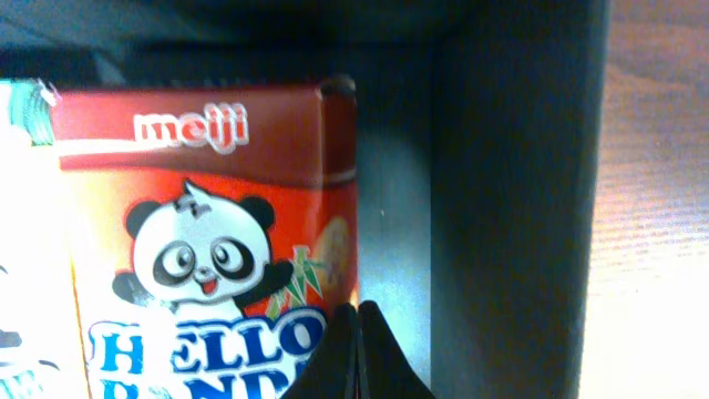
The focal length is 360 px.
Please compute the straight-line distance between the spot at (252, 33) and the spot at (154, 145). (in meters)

0.048

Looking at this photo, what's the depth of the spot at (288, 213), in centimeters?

8.4

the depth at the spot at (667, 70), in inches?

5.5

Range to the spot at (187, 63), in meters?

0.118

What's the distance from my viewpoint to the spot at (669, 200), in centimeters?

14.8

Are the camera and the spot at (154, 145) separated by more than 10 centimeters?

No.

